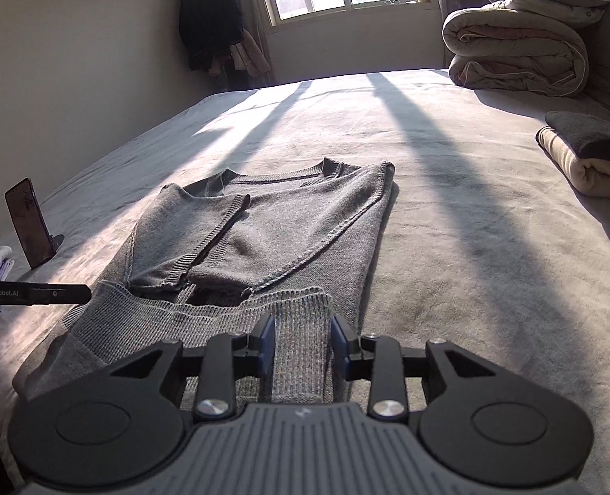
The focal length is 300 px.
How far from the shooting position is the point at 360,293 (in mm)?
192

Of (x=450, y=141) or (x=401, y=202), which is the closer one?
(x=401, y=202)

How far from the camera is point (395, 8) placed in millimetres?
1733

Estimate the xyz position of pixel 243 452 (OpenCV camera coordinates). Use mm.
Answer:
(-11, 38, 45)

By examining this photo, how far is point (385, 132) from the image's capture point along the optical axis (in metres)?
0.476

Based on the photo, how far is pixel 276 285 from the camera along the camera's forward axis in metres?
0.217

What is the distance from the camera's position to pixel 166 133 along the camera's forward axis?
1.083 meters

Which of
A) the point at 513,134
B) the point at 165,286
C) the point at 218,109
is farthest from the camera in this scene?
the point at 218,109

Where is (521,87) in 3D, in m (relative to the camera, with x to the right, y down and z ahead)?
(0.653, -0.482, 0.628)

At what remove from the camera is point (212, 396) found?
0.060 m

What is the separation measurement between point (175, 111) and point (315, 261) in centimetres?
247.4

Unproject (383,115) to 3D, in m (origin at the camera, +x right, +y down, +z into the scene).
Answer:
(0.166, -0.279, 0.574)

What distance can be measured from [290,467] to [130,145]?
140.5cm

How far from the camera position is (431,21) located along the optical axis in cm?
167.8

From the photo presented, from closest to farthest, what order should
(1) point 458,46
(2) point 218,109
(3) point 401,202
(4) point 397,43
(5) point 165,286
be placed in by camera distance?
(5) point 165,286
(3) point 401,202
(1) point 458,46
(2) point 218,109
(4) point 397,43

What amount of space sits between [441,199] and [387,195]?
0.056 meters

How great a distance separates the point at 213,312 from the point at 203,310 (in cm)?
1.2

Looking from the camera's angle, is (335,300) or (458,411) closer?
(458,411)

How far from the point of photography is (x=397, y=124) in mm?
501

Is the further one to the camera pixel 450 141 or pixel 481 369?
pixel 450 141

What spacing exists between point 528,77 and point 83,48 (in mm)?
2382

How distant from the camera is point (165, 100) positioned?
202.2 centimetres

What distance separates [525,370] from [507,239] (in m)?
0.124
